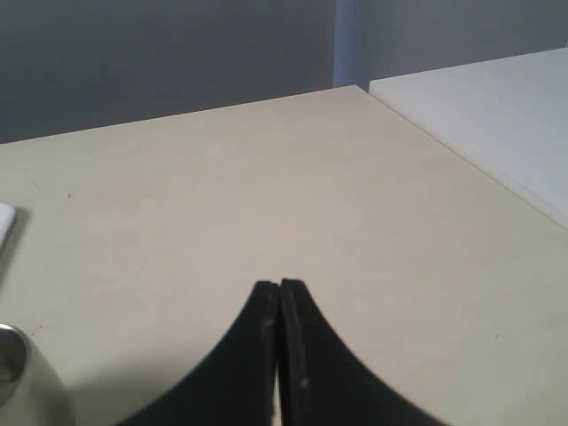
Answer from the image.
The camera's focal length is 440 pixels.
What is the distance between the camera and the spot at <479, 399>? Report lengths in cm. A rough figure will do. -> 28
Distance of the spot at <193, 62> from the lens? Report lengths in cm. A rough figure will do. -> 81
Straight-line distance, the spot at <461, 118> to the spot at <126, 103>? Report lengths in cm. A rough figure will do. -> 56
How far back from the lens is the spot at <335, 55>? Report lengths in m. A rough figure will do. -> 0.94
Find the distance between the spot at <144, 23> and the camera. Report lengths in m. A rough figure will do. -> 0.74
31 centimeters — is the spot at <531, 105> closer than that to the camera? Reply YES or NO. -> NO
